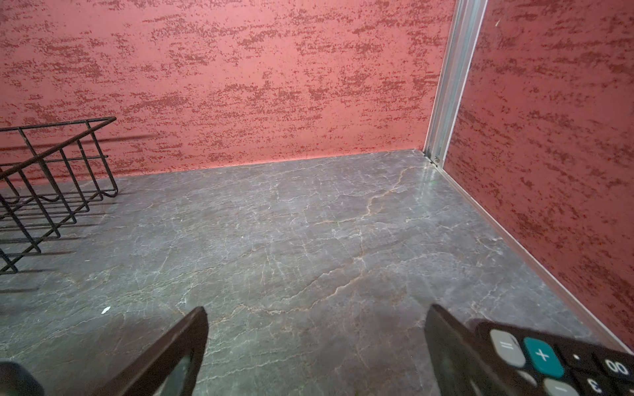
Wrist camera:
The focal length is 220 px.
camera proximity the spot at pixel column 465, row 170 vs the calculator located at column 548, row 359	the calculator located at column 548, row 359
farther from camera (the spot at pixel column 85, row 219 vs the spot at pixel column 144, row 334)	the spot at pixel column 85, row 219
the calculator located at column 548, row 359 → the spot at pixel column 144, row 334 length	33.0 cm
